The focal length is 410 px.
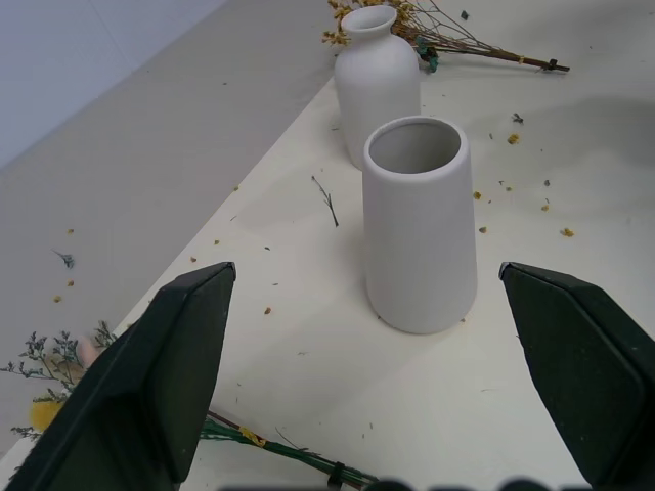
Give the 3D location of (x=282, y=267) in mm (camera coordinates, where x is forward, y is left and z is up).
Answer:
(355, 39, -15)

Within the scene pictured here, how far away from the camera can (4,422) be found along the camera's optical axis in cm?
30.6

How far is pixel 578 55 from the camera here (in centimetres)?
46.3

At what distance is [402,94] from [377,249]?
171mm

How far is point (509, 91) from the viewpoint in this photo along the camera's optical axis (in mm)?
446

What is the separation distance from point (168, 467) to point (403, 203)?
0.545ft

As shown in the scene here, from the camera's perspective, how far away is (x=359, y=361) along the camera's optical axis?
285 mm

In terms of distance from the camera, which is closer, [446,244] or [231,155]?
[446,244]

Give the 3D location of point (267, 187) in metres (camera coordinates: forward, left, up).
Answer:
(0.430, 0.064, 0.068)

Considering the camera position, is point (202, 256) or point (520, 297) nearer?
point (520, 297)

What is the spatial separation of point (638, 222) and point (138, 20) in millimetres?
795

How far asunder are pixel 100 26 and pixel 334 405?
712mm

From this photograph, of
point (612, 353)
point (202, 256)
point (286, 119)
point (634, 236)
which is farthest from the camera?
point (286, 119)

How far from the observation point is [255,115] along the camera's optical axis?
0.53m

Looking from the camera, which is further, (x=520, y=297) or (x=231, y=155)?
(x=231, y=155)

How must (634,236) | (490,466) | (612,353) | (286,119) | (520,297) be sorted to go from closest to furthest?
1. (612,353)
2. (520,297)
3. (490,466)
4. (634,236)
5. (286,119)

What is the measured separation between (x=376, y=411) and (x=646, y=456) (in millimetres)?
215

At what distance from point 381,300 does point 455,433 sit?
0.309 ft

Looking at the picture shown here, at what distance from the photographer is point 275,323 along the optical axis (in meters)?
0.32

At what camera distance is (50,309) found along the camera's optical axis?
0.38m

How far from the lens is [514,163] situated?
1.231ft

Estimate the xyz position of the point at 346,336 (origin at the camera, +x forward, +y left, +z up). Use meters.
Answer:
(0.299, -0.014, -0.064)

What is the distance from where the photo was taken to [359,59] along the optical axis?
1.072 feet
